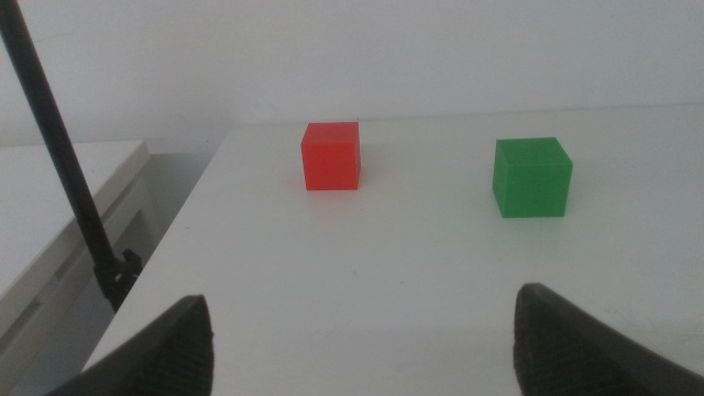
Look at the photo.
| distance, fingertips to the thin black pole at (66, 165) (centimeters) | 41.1 |
